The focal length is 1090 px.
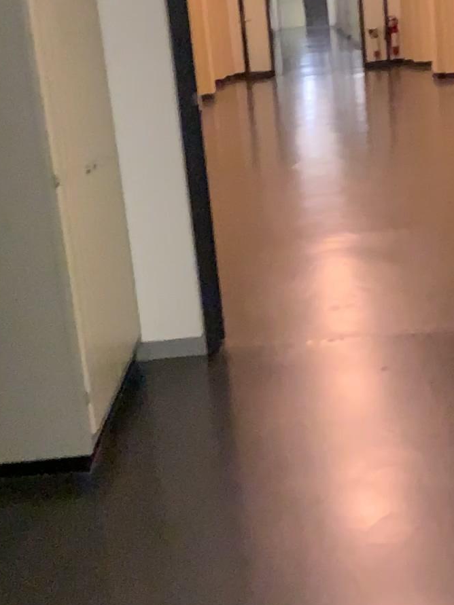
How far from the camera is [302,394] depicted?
410cm

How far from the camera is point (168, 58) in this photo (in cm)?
445

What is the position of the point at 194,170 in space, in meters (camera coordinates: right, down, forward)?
(-0.14, -0.56, 4.60)

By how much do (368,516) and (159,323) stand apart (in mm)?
1767

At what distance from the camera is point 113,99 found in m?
4.31

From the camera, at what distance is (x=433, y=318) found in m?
4.79

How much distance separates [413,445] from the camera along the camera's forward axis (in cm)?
356

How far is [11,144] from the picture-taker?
331cm

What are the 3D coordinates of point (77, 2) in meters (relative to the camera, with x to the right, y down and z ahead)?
(-0.57, -1.15, 4.16)

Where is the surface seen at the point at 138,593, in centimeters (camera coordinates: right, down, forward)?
(-23, 75, 287)

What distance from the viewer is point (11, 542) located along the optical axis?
320 cm

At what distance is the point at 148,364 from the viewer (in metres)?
4.63

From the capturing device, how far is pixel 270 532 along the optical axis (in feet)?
10.2
